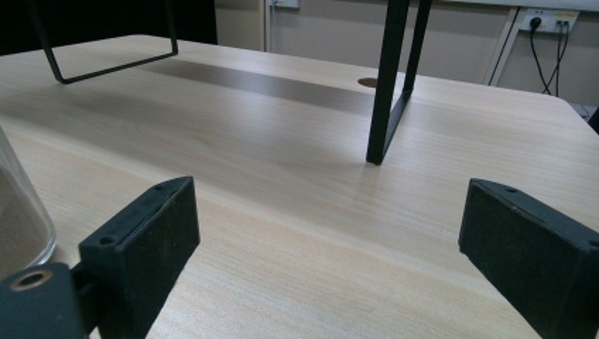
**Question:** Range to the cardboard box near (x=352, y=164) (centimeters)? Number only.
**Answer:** Not in the image

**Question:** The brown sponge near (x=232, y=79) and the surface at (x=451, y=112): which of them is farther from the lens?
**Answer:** No brown sponge visible

**Question:** depth from camera for the pale wooden desk near (x=283, y=212)
Use centimeters. Number only.
**Answer:** 18.3

